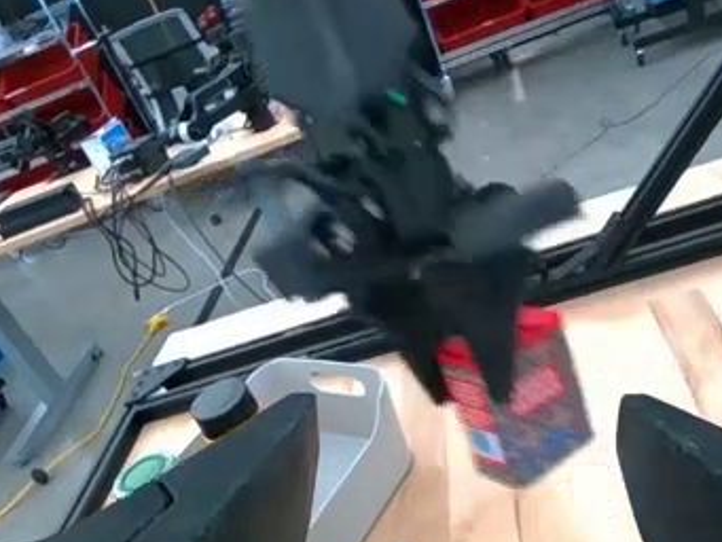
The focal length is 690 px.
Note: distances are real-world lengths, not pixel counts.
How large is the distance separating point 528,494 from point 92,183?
2054 millimetres

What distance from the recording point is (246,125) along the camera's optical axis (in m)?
2.082

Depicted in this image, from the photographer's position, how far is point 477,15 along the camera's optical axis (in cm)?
441.6

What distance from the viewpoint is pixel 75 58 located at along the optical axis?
3.923 m

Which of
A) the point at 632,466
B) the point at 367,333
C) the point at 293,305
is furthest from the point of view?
the point at 293,305

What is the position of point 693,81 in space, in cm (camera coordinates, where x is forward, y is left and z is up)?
(319.3, -158.4, 90.2)

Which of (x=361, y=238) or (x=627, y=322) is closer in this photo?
(x=361, y=238)

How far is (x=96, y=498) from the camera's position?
65.0 centimetres

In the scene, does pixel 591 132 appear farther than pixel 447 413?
Yes

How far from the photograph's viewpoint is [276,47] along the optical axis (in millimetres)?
273

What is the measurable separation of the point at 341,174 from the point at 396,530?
284 millimetres

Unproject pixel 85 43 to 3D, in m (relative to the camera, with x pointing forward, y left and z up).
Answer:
(4.108, 1.565, 1.298)

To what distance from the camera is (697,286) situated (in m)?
0.573

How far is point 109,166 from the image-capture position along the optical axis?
7.075 ft

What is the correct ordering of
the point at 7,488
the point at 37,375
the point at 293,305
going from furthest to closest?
the point at 37,375
the point at 7,488
the point at 293,305

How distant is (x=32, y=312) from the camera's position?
3873mm

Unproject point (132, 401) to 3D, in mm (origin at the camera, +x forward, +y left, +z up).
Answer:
(760, 248, -143)

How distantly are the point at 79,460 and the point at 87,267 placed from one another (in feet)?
6.295

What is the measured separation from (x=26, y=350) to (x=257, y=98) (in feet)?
5.013

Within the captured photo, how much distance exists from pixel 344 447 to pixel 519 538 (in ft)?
0.600

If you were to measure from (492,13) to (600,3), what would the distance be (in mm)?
678

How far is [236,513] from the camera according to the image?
72 mm

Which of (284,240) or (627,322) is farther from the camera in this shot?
(627,322)
